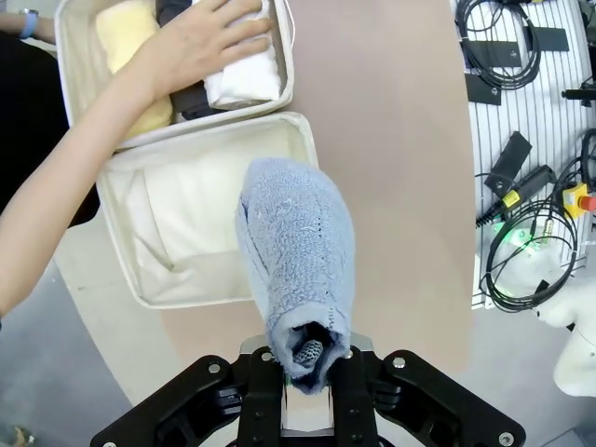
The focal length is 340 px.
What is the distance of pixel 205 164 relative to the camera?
49.1 centimetres

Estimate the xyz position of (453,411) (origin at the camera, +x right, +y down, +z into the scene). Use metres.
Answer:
(0.045, 0.053, 0.080)

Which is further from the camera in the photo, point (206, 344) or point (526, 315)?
point (526, 315)

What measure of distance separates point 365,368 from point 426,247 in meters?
0.494

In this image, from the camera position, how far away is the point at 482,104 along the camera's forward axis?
0.613m

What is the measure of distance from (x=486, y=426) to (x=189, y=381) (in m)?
0.091

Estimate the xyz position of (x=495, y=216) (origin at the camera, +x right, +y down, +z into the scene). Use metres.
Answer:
(0.455, -0.025, 0.679)

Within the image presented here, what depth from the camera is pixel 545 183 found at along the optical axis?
0.635m

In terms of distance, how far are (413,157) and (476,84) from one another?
0.911ft

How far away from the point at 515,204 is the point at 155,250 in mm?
747

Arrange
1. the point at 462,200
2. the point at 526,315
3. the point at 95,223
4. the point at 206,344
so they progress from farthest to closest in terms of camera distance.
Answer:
the point at 526,315
the point at 95,223
the point at 206,344
the point at 462,200

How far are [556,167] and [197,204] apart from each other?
0.824m

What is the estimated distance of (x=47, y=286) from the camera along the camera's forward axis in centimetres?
156.4

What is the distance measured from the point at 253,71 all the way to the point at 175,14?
0.140m

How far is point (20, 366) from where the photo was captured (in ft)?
5.889

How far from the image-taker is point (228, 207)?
51.6cm

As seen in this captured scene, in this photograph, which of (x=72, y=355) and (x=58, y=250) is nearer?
(x=58, y=250)

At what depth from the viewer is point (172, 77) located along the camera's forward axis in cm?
31.6

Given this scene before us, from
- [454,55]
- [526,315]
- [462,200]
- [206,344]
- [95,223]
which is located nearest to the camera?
[454,55]

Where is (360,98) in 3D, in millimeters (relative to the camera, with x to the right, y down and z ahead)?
(96, -193, 474)

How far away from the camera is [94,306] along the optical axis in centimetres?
159.6

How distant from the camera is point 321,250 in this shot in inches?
5.18

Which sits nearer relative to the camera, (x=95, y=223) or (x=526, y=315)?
(x=95, y=223)
